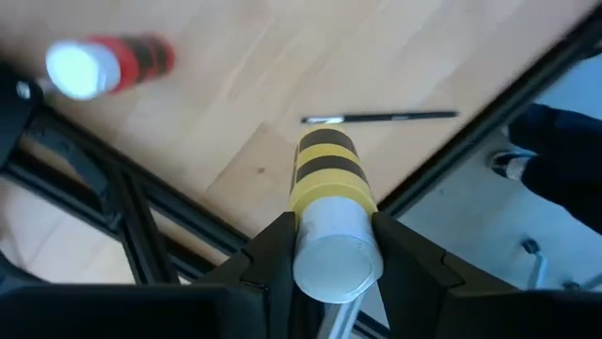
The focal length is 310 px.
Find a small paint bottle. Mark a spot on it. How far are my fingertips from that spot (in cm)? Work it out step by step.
Where the fingertips would meet: at (332, 225), depth ≈ 11.0 cm
Small paint bottle: at (101, 64), depth ≈ 16.3 cm
Ahead = object depth - fingertip depth = 16.3 - 11.0 = 5.3 cm
Right of the fingertips ≈ -12.0 cm
Down from the fingertips ≈ -7.7 cm
Total distance = √(ahead² + right² + down²) = √(5.3² + (-12.0)² + (-7.7)²) = 15.2 cm
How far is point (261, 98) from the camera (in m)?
0.264
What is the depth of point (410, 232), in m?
0.088
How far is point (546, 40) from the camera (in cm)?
25.3
